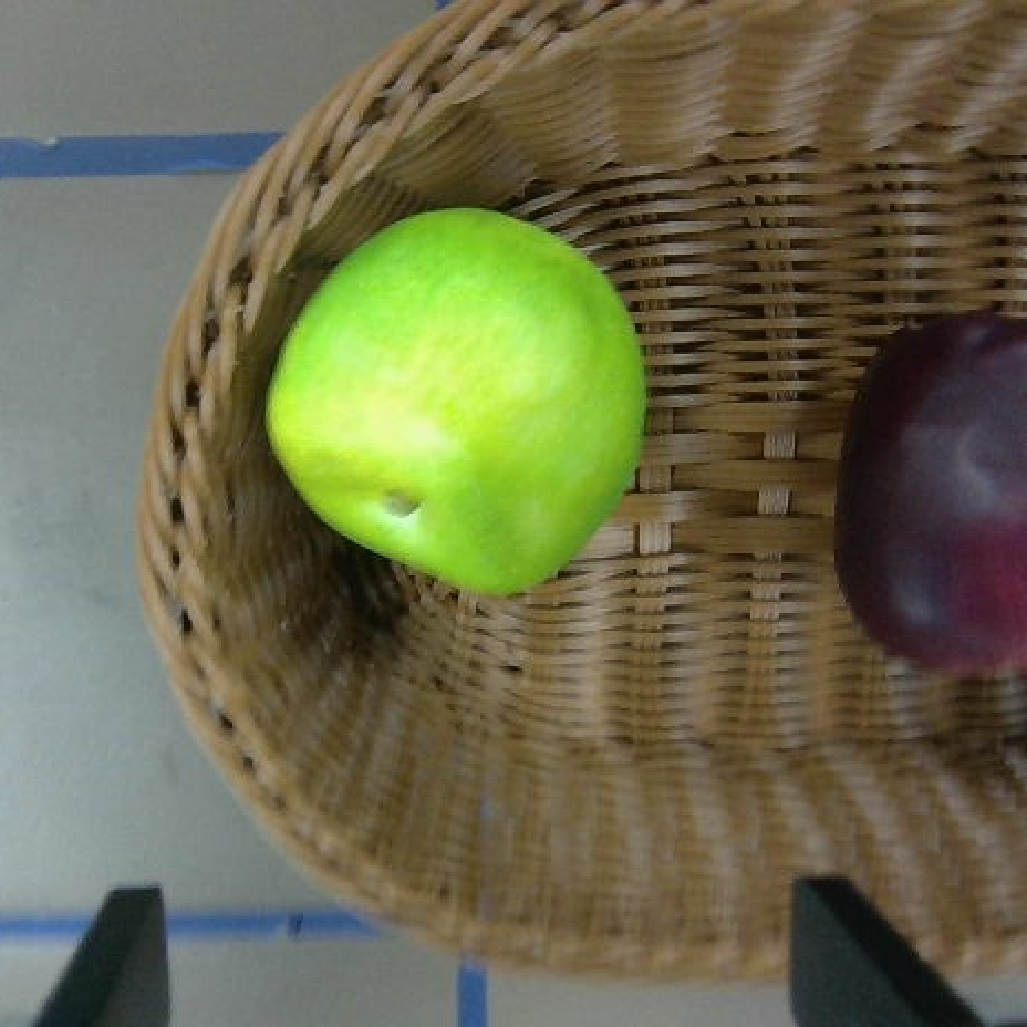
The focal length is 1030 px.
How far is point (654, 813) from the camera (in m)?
0.289
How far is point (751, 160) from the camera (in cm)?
26.0
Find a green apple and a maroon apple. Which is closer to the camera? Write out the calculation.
Green apple: at (459, 388), depth ~ 20.4 cm
Maroon apple: at (970, 459), depth ~ 22.5 cm
Comparison: 20.4 < 22.5
Answer: green apple
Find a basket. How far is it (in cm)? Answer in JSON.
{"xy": [585, 773], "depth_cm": 29.5}
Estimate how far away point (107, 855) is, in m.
0.326
